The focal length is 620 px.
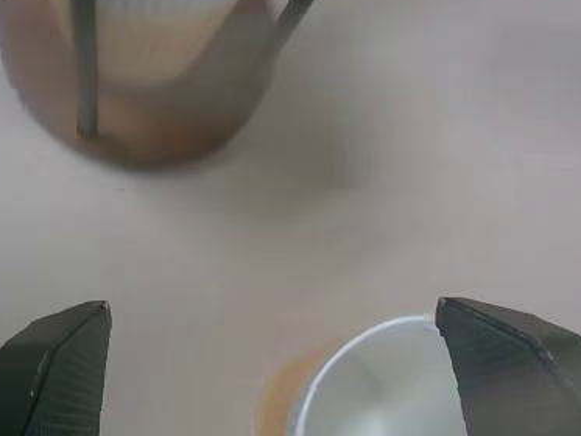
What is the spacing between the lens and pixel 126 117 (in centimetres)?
23.3

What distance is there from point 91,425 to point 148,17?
11.2 centimetres

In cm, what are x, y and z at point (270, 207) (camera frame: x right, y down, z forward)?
(-0.9, -0.4, 25.0)

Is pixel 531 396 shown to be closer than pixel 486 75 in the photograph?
Yes

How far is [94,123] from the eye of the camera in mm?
223

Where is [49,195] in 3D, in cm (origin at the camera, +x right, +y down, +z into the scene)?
(-9.0, -0.9, 22.3)

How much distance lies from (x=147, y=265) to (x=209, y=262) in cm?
2.4

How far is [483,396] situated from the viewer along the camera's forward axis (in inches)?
3.54

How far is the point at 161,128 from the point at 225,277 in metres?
0.063

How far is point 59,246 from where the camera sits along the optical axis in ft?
0.728

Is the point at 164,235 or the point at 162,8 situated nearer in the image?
the point at 162,8

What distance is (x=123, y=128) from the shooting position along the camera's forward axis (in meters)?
0.233

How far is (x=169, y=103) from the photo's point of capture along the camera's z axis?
239 mm

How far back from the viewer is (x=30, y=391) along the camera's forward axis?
0.213 ft

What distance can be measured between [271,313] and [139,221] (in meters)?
0.063

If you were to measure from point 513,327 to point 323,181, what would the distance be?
0.581 feet

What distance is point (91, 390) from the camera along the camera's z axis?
0.087 m

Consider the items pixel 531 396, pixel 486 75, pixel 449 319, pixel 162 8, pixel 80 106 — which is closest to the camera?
pixel 531 396

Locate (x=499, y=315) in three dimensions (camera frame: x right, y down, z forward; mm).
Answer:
(30, 14, 92)

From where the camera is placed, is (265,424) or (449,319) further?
(265,424)

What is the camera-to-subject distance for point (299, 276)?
0.250 metres

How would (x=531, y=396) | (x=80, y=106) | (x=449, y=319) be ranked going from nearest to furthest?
(x=531, y=396)
(x=449, y=319)
(x=80, y=106)
